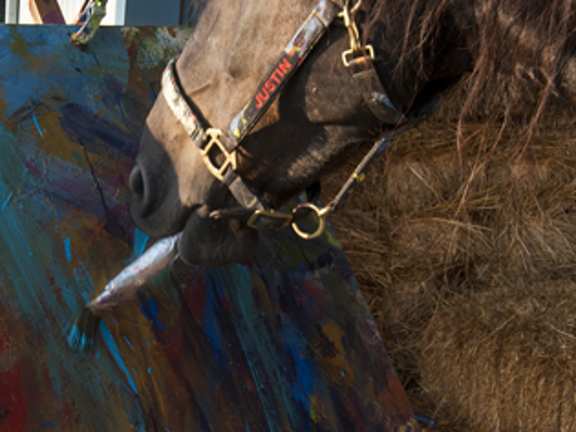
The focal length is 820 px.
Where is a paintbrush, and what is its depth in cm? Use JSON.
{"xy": [123, 288], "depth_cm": 85.4}
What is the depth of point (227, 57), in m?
0.793
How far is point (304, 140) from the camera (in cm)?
79.4
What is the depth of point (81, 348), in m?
0.812
